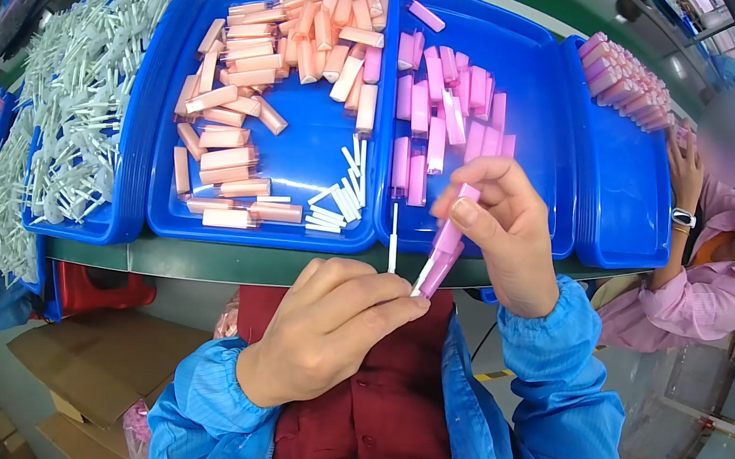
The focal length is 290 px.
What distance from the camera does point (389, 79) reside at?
0.835ft

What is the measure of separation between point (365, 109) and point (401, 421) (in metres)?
0.295

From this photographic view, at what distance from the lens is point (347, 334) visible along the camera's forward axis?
0.154 m

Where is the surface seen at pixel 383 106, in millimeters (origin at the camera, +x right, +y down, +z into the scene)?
(14, -116, 254)

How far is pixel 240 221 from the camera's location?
0.250 m

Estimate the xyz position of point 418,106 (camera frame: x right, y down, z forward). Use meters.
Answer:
(0.050, -0.122, 0.265)

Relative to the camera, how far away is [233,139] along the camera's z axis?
0.246m

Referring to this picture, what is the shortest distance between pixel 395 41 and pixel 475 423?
37.1cm

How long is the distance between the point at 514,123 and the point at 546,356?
0.978 ft

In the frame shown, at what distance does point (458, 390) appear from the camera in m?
0.238

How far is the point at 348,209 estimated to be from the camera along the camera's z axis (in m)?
0.276

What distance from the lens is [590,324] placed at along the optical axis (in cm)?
18.4

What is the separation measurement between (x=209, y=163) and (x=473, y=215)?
0.230 metres

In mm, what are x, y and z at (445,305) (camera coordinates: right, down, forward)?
(138, 135, 486)

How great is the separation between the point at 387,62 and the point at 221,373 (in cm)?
33.1

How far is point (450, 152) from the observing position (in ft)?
0.893

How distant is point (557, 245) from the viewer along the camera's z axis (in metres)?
0.298
